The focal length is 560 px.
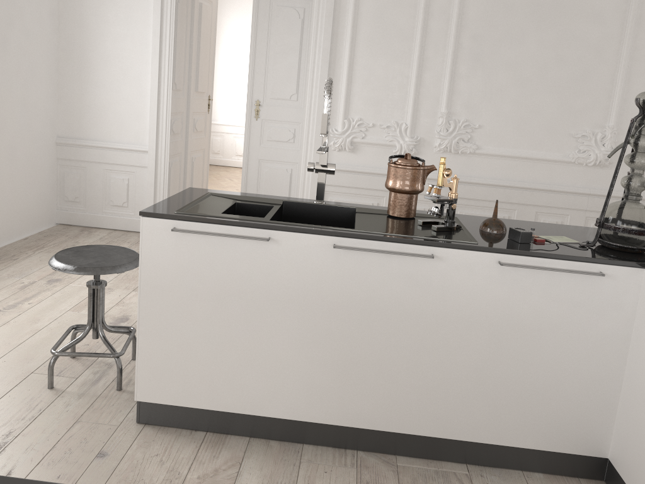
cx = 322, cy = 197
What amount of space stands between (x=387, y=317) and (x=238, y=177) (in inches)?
286

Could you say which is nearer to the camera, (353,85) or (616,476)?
(616,476)

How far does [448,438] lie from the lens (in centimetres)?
219

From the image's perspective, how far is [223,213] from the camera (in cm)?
225

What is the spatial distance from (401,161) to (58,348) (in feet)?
6.48

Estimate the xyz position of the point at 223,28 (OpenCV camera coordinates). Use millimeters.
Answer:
(-1778, -3023, 9980)

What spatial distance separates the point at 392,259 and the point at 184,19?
3.97m

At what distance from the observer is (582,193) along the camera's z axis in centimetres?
483

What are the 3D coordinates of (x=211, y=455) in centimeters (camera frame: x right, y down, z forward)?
(-42, 98, 212)

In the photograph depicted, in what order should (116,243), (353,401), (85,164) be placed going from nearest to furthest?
(353,401), (116,243), (85,164)

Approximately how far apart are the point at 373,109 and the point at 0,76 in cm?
298

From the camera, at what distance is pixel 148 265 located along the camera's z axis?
7.07 ft

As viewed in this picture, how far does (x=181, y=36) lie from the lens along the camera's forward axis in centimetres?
516

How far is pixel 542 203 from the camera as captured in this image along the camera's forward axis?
489cm

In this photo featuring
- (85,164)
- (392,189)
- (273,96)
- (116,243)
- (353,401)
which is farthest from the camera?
(273,96)

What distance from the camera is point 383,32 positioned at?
4772 millimetres

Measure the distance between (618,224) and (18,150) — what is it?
4.38 m

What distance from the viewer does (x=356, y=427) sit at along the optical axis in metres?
2.21

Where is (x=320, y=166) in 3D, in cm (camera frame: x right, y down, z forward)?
(-1, -14, 259)

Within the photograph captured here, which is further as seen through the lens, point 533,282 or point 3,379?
point 3,379

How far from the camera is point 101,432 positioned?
2199 mm

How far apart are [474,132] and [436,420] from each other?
3.16 meters

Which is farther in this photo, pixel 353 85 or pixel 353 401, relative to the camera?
pixel 353 85
